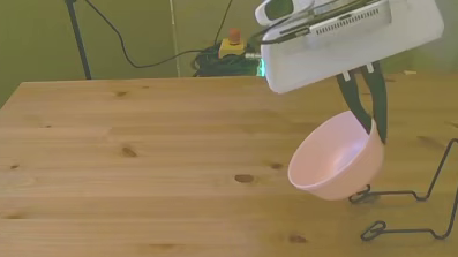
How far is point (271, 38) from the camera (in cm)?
50.6
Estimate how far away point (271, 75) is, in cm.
52.1
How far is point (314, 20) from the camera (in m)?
0.501
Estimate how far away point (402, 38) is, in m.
0.494
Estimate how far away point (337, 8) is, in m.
0.484
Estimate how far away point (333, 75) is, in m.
0.521
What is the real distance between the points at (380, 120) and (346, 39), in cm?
10.3
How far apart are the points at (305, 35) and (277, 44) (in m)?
0.032
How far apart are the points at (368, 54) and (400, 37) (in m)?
0.038
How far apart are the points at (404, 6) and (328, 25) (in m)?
0.081
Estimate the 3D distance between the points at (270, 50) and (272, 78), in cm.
3.3
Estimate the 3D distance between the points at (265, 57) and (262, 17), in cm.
4.5
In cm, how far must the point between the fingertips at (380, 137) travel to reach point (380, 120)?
2.7
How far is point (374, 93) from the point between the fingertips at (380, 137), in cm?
5.8
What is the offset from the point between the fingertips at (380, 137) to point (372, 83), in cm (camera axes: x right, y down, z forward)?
-1.8, -6.3, -2.5
